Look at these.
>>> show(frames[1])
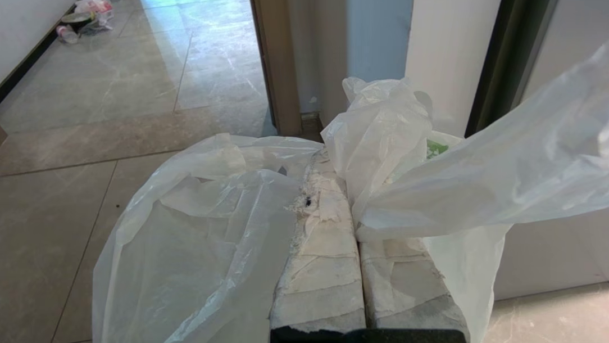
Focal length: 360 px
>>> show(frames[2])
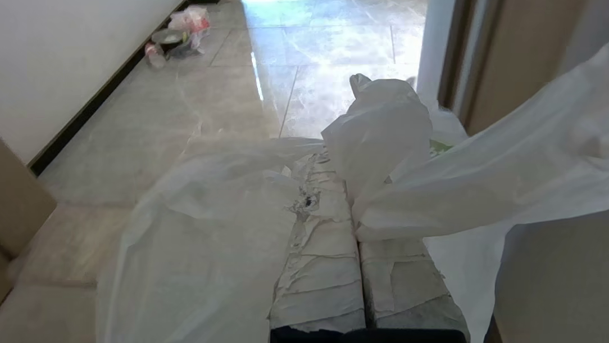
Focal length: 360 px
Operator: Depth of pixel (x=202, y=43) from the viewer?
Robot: Roughly 181.4 centimetres.
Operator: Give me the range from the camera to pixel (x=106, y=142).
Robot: Roughly 128.4 centimetres.
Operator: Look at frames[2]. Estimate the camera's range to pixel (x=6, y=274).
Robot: Roughly 88.3 centimetres.
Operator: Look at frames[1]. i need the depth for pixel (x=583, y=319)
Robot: Roughly 71.2 centimetres.
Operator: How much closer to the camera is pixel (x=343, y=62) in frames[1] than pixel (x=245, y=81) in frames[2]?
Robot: 82.6 centimetres.
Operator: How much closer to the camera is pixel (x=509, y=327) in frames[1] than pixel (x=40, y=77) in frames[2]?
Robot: 49.4 centimetres.
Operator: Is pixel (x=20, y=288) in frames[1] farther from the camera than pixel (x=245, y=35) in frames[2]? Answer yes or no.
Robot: No.
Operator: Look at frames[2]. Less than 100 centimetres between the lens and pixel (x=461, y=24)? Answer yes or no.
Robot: Yes.
